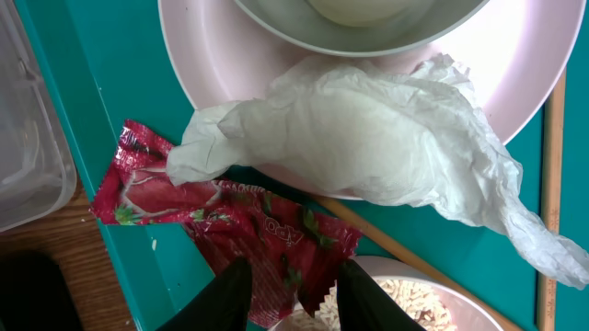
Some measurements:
est. distance the point at (x=398, y=165) to the point at (x=99, y=138) (millimeters): 152
closer one (the point at (x=559, y=284), the point at (x=498, y=159)): point at (x=498, y=159)
the point at (x=341, y=113)–the point at (x=498, y=159) distance (millimeters): 55
3D dist the point at (x=305, y=70) to the point at (x=477, y=214) (millimeters): 90
camera depth of the point at (x=305, y=70) (millimeters): 131
the point at (x=99, y=138) distance to camera (millimeters): 160
distance from camera to the point at (x=341, y=113) (millimeters): 108
the point at (x=477, y=214) z distance from camera (millimeters): 112
